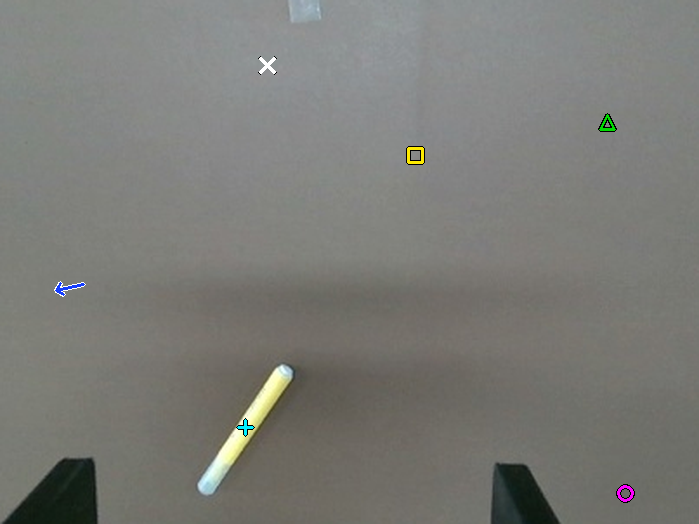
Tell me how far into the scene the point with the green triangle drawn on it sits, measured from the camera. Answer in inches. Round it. About 21 in from the camera.
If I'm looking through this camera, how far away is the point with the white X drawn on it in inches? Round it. The point with the white X drawn on it sits about 21 in away.
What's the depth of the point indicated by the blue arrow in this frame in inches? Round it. Roughly 22 in from the viewpoint.
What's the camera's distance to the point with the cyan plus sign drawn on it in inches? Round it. Depth: 22 in.
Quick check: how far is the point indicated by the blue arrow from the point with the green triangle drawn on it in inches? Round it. Estimated: 19 in.
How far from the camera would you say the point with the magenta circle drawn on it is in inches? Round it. Approximately 23 in.
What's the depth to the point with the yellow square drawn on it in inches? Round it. Maybe 21 in.
